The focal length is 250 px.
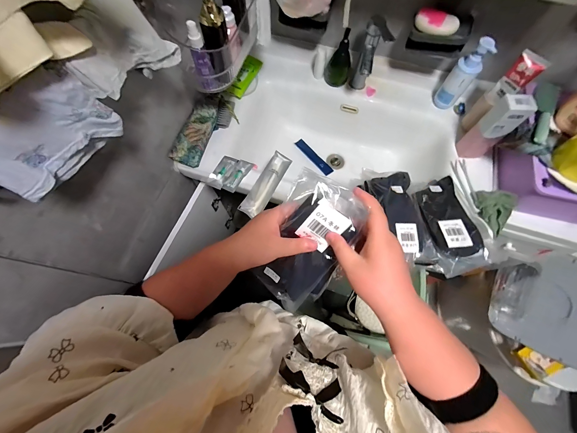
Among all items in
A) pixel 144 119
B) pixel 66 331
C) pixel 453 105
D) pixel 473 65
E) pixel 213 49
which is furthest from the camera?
pixel 453 105

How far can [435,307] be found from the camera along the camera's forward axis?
4.229 ft

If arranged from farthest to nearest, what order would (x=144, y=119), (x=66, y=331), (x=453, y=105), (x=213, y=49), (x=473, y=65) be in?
(x=453, y=105) > (x=473, y=65) > (x=144, y=119) > (x=213, y=49) > (x=66, y=331)

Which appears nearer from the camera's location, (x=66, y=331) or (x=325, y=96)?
(x=66, y=331)

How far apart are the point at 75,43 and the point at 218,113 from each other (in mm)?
391

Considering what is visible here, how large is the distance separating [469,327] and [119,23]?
1.55 m

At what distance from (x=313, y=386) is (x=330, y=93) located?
0.79m

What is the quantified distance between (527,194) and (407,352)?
547 mm

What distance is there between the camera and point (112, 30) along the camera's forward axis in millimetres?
338

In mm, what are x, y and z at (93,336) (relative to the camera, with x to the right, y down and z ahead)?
(-198, 121, 256)

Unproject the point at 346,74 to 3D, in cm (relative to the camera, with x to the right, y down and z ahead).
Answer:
(17.5, -42.5, 75.8)

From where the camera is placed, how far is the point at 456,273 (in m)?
0.50

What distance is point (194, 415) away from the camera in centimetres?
15.7

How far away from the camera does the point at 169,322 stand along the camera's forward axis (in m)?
0.28

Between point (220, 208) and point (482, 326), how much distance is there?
1242 millimetres

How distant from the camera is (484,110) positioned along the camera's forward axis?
627mm

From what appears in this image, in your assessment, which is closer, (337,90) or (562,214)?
(562,214)

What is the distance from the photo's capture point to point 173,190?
68.7cm

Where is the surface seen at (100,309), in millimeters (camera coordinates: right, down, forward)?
(-198, 98, 267)

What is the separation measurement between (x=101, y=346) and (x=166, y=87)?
538 millimetres

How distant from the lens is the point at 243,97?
2.473 ft

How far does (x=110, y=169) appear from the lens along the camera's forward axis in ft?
1.58

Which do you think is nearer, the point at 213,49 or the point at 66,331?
the point at 66,331
